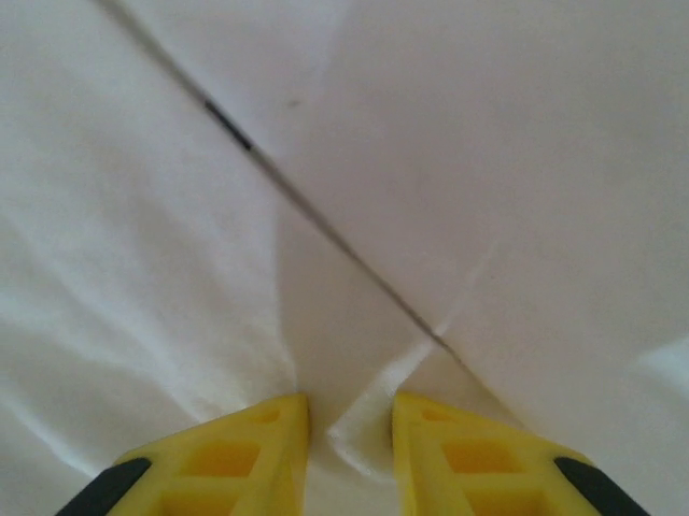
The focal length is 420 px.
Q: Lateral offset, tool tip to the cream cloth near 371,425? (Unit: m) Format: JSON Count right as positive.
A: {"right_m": 0.005}
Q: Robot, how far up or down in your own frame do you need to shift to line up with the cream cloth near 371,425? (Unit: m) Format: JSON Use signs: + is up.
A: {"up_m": -0.004}
